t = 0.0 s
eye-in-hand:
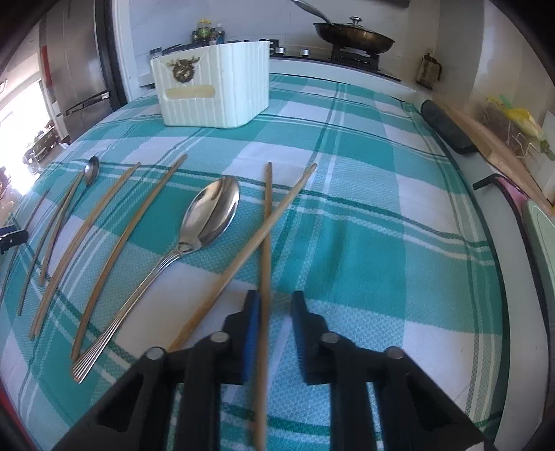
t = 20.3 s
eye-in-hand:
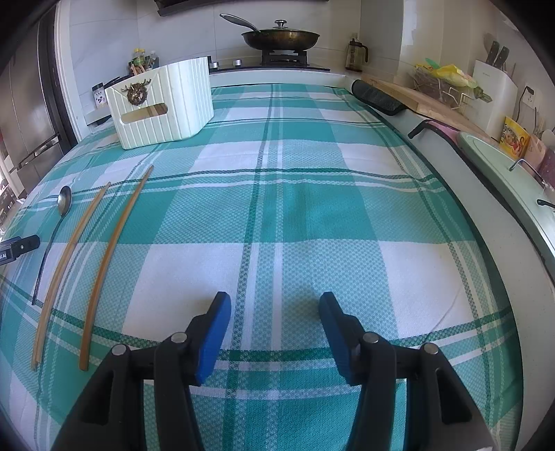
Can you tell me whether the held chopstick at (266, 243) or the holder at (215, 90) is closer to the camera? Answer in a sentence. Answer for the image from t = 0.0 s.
Comparing the held chopstick at (266, 243) with the holder at (215, 90), the nearer to the camera is the held chopstick.

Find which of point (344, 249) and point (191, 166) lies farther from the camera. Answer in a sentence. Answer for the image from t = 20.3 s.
Of point (344, 249) and point (191, 166), the one sitting further away is point (191, 166).

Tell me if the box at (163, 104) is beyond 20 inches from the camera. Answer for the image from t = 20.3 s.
No

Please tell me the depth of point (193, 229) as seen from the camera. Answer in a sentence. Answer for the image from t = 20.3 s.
In camera coordinates, point (193, 229) has a depth of 6.3 inches.

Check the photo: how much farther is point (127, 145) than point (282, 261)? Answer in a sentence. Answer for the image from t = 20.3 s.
The distance from the camera to point (127, 145) exceeds that to point (282, 261) by 5.2 inches.

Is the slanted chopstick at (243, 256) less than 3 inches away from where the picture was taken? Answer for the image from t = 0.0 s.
No

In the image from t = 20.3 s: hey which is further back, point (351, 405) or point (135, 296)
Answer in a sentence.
In terms of distance to the camera, between point (351, 405) and point (135, 296) the larger belongs to point (135, 296).

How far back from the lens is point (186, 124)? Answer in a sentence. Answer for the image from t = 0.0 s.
The distance between the lens and point (186, 124) is 10.6 inches.

